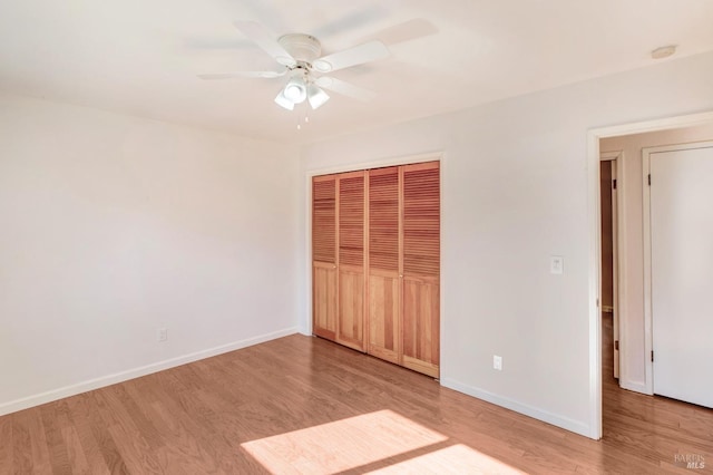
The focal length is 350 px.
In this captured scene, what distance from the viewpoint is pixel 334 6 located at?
158cm

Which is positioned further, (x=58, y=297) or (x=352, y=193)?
(x=352, y=193)

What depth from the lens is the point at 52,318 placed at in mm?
2857

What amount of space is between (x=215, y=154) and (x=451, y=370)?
10.4 feet

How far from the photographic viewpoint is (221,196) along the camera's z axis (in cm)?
384

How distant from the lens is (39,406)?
277 cm

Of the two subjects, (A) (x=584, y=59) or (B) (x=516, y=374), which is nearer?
(A) (x=584, y=59)

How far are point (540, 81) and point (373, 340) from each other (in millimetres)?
2781

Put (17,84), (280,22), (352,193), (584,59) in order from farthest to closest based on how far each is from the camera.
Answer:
(352,193) → (17,84) → (584,59) → (280,22)

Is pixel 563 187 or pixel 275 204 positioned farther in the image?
pixel 275 204

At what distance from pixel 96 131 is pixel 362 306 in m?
2.96

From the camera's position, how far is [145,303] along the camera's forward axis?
3355 mm

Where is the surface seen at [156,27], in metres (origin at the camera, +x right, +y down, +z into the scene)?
(-0.98, -1.03, 1.75)

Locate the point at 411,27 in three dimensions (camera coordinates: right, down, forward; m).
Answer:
(0.27, -1.04, 1.75)

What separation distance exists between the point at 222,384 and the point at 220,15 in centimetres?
284

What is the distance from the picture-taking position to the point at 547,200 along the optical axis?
2537 mm

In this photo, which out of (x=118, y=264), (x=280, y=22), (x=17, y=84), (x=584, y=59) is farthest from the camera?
(x=118, y=264)

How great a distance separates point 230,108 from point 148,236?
1455mm

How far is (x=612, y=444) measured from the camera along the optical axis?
2279 millimetres

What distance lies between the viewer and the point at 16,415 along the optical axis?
2641 millimetres

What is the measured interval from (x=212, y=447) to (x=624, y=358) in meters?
3.33

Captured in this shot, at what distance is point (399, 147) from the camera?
3453 millimetres

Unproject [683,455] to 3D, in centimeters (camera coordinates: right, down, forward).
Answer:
(199, 132, 215)
